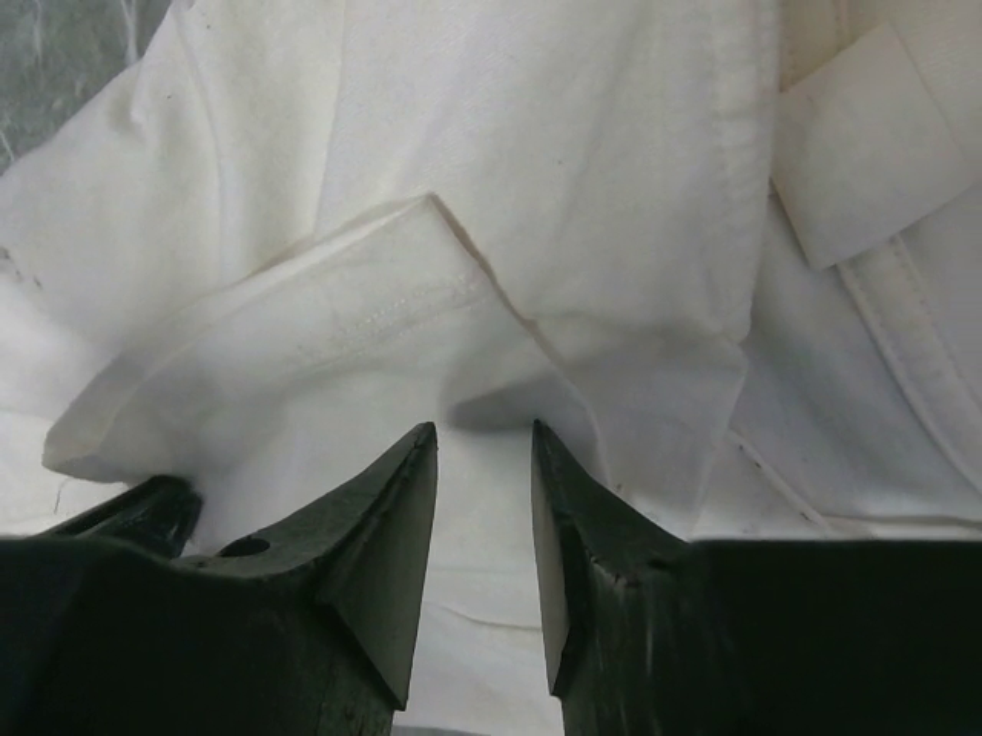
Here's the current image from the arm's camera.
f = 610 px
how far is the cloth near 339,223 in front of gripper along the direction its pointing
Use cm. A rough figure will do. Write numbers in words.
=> three centimetres
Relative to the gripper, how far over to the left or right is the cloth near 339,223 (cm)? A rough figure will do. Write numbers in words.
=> left three centimetres
